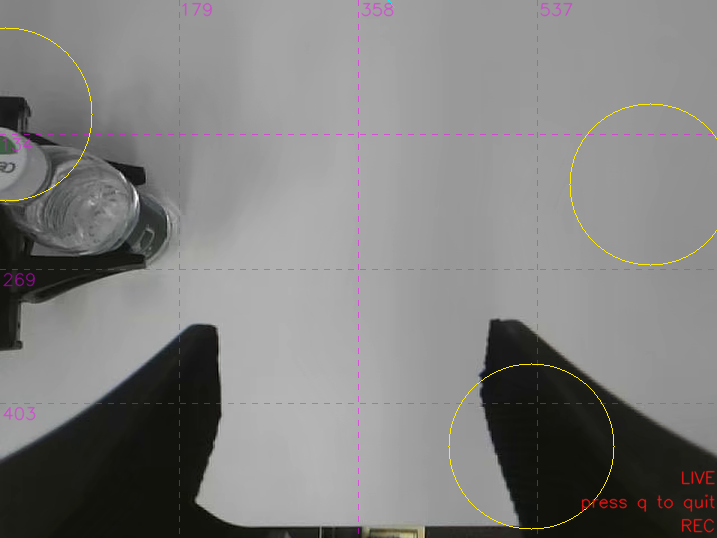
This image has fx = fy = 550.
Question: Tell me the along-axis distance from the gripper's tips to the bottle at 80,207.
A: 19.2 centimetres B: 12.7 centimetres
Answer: A

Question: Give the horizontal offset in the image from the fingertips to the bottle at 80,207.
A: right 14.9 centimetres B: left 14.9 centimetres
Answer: B

